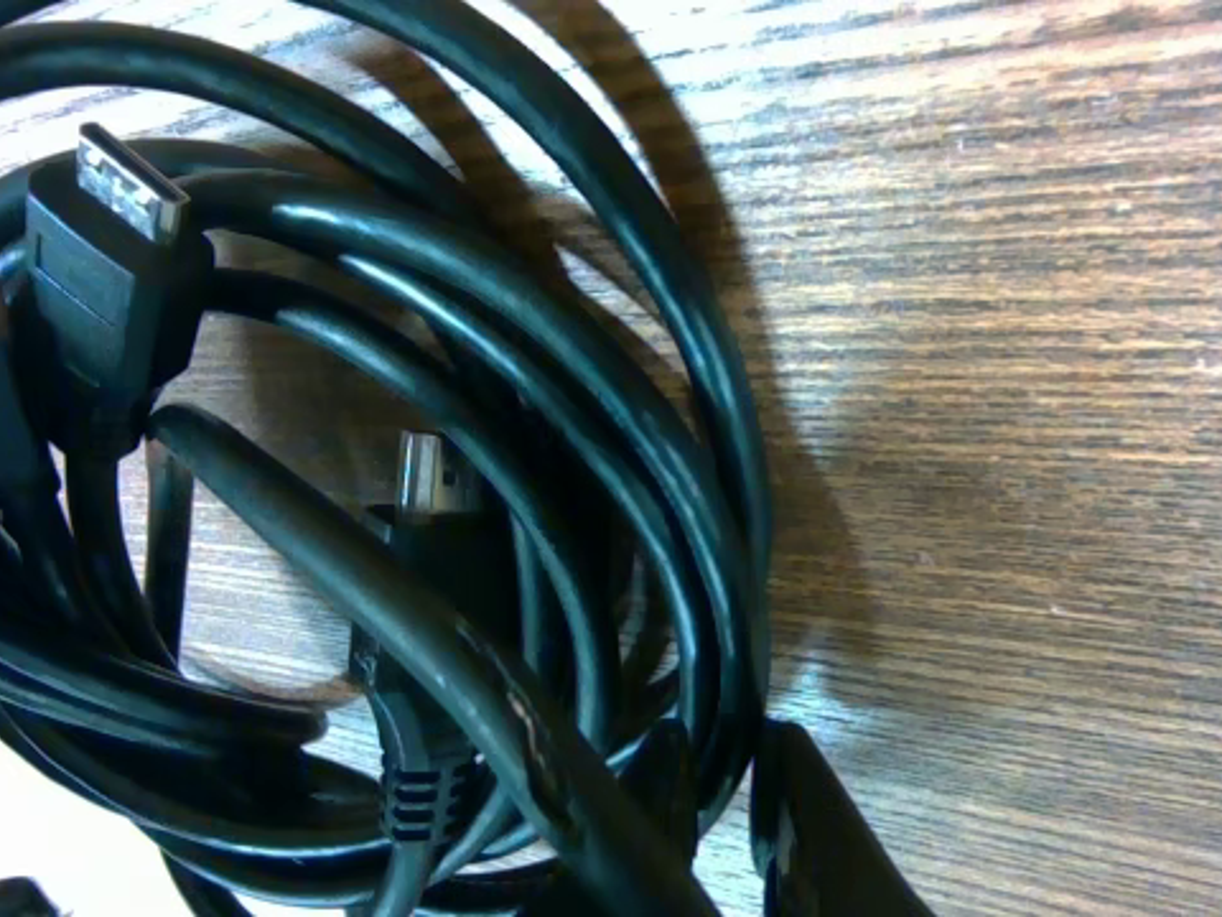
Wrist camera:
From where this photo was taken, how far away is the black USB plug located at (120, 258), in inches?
About 3.1 inches from the camera.
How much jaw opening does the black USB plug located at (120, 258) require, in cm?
I'd say 1.7 centimeters.
